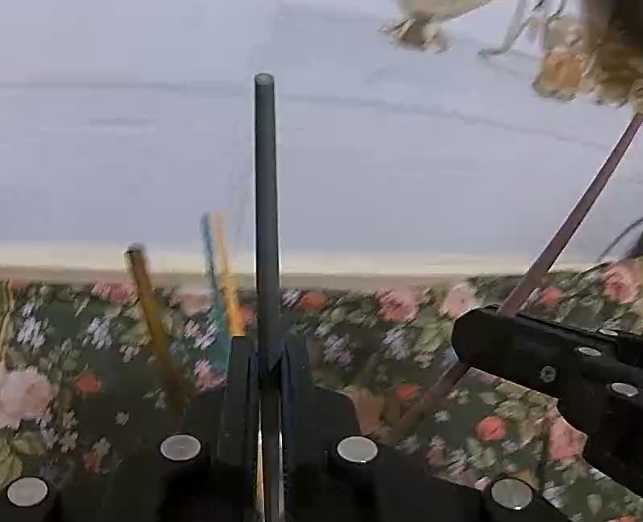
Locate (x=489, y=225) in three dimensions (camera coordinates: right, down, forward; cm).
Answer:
(16.9, -3.3, 47.5)

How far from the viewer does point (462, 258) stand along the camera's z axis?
1.637ft

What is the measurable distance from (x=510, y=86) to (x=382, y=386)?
0.894 feet

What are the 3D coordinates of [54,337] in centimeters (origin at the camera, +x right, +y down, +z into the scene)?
(-22.0, 6.7, 36.8)

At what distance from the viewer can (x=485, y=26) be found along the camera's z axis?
321 millimetres

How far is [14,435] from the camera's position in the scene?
29.8cm

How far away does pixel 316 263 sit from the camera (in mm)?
451

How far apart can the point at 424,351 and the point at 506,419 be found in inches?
4.14

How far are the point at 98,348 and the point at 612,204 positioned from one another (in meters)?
0.55

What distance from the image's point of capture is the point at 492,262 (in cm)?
51.1

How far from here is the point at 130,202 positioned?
36.2 cm

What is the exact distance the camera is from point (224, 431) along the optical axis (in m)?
0.09

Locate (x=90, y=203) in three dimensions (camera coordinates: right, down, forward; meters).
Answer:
(-0.178, -0.044, 0.354)

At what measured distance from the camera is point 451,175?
0.42 m

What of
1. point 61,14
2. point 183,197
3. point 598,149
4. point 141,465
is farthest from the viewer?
point 598,149

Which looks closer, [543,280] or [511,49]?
[511,49]

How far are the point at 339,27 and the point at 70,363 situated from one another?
324mm

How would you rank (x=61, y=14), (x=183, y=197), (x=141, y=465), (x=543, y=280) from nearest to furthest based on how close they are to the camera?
(x=141, y=465) → (x=61, y=14) → (x=183, y=197) → (x=543, y=280)

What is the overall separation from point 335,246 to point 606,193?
31.4 centimetres

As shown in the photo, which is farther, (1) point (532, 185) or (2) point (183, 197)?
(1) point (532, 185)

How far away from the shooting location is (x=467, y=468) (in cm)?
37.9

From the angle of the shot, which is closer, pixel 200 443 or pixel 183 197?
pixel 200 443

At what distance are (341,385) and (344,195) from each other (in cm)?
15.9
